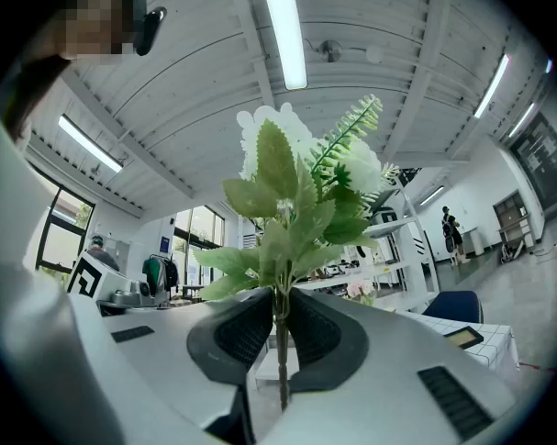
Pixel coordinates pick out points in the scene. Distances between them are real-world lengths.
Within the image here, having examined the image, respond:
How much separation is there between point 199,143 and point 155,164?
857mm

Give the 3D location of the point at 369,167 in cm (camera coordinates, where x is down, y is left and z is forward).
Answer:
(-4.5, -7.4, 9.7)

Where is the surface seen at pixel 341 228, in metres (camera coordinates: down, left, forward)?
(0.004, -0.050, 0.104)

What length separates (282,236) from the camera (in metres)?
0.09

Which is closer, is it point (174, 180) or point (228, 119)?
point (228, 119)

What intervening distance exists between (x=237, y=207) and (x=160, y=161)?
2698 mm

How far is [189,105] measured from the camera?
1146mm

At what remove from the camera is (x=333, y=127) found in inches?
67.26

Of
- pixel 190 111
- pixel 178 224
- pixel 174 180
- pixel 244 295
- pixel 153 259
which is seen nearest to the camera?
pixel 244 295

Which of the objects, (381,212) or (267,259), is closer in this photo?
(267,259)

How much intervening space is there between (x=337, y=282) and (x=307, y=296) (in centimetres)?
126.1

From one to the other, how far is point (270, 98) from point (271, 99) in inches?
0.55

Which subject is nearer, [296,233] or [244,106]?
[296,233]

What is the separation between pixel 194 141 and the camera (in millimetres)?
1629

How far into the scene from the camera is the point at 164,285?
283.3 cm

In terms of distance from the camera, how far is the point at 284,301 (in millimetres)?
98

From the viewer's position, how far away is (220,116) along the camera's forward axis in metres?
1.39

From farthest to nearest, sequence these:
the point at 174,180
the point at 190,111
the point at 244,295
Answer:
the point at 174,180 > the point at 190,111 > the point at 244,295

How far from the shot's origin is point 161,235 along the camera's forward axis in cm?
351.2

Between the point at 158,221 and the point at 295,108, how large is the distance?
457.5cm

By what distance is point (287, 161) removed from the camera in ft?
0.30

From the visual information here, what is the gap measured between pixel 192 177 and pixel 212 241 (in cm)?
460.7

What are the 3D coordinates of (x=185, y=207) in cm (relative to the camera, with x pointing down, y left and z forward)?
(-32.0, 203.8, 272.0)
